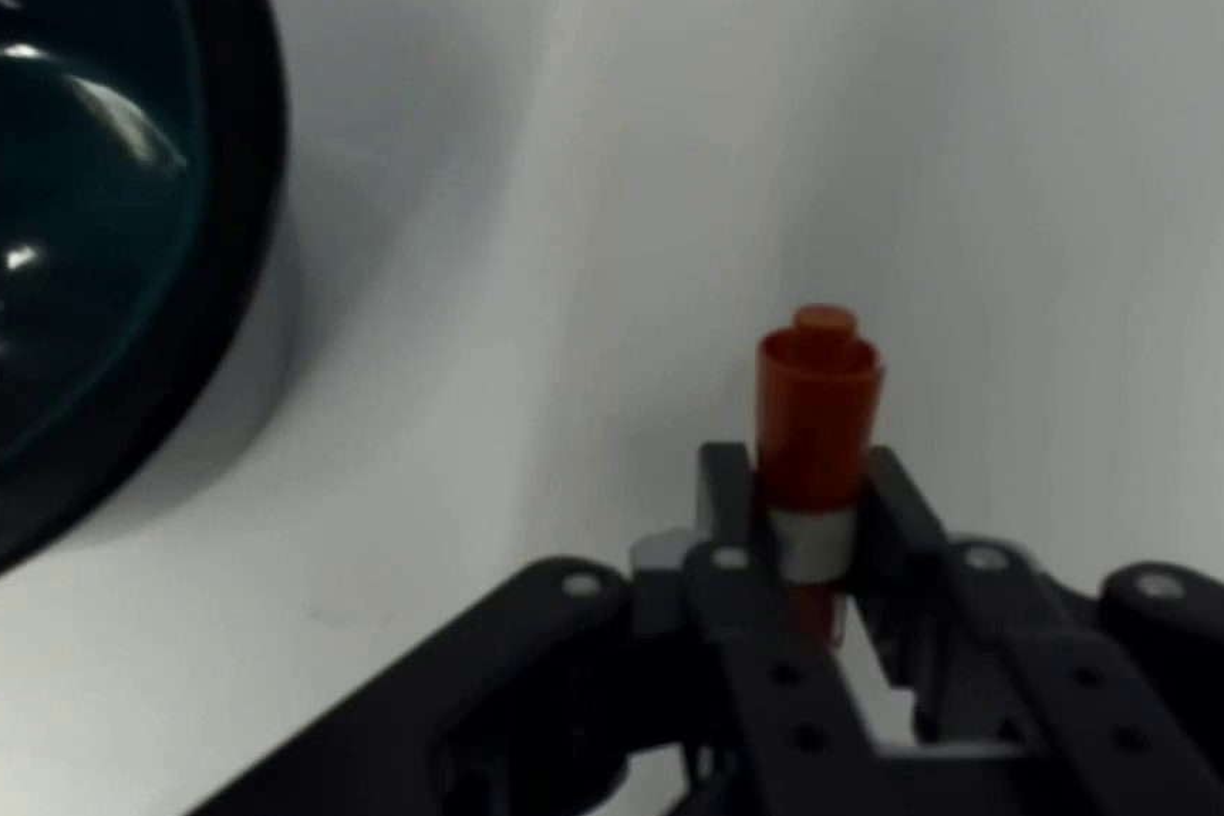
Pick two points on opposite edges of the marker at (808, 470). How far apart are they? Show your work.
Physical span ≈ 1.5 cm
Edge pixels: (758, 470), (863, 470)
Span in pixels = 863 − 758 = 105 px
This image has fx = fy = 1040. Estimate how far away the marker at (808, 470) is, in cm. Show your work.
Depth = focal length × physical span ÷ span in pixels = 1040 × 1.5 ÷ 105 = 14.9 cm
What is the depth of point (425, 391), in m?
0.207
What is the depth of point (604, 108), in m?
0.220
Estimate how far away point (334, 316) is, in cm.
20.4
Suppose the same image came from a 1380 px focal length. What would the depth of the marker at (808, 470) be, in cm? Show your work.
Depth = focal length × physical span ÷ span in pixels = 1380 × 1.5 ÷ 105 = 19.7 cm
